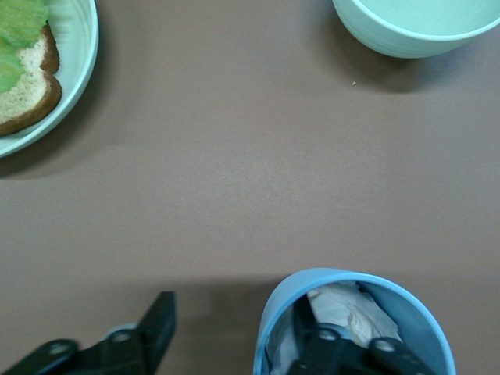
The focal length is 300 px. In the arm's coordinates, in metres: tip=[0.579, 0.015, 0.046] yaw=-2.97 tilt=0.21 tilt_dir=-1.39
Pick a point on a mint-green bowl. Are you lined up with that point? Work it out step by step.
Mint-green bowl: at (391, 30)
Going straight down, the gripper lands at: (238, 285)
Error right in the picture ≈ 0.099 m
Error up in the picture ≈ 0.161 m
Picture right, in the arm's axes = (cos(yaw), sin(yaw)) = (cos(-2.97), sin(-2.97)) = (-0.985, -0.171)
Picture up, in the arm's axes = (-sin(yaw), cos(yaw)) = (0.171, -0.985)
Move = error right × picture right + error up × picture up = 0.099 × (-0.985, -0.171) + 0.161 × (0.171, -0.985) = (-0.070, -0.176) m
Goal = tip + move = (0.579, 0.015) + (-0.070, -0.176) = (0.509, -0.161) m
Length of the move = √((-0.070)² + (-0.176)²) = 0.189 m
Lined up (within 0.02 m)? 0.189 ≥ 0.02, so no
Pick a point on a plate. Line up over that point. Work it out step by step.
Plate: at (73, 21)
Going straight down, the gripper lands at: (238, 285)
Error right in the picture ≈ -0.133 m
Error up in the picture ≈ 0.211 m
Picture right, in the arm's axes = (cos(yaw), sin(yaw)) = (cos(-2.97), sin(-2.97)) = (-0.985, -0.171)
Picture up, in the arm's axes = (-sin(yaw), cos(yaw)) = (0.171, -0.985)
Move = error right × picture right + error up × picture up = -0.133 × (-0.985, -0.171) + 0.211 × (0.171, -0.985) = (0.167, -0.185) m
Goal = tip + move = (0.579, 0.015) + (0.167, -0.185) = (0.746, -0.170) m
Length of the move = √(0.167² + (-0.185)²) = 0.249 m
Lined up to begin with (within 0.02 m)? 0.249 ≥ 0.02, so no
